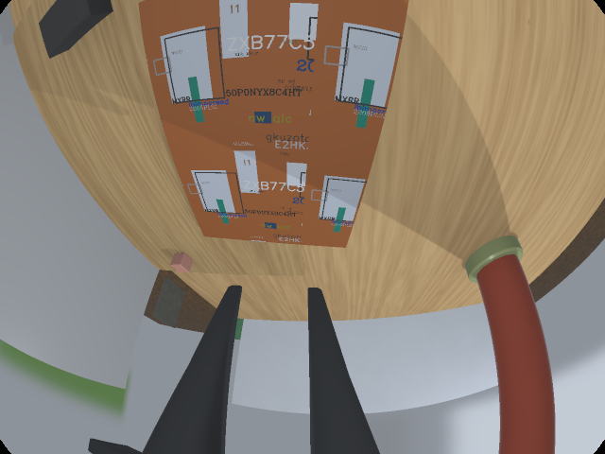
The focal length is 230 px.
Q: Report the depth value at the block @ column 181, row 262. Give it in mm.
A: 259 millimetres
Q: Which is closer to the camera if you compare point column 250, row 267 and the book @ column 273, row 109?
A: the book @ column 273, row 109
Q: is the camera less than 1000 millimetres away from point column 162, row 298
A: no
Q: Depth to point column 444, row 360, please. Give it in mm.
A: 417 millimetres
Q: What depth does the camera see point column 186, row 155 at in mm?
A: 145 millimetres
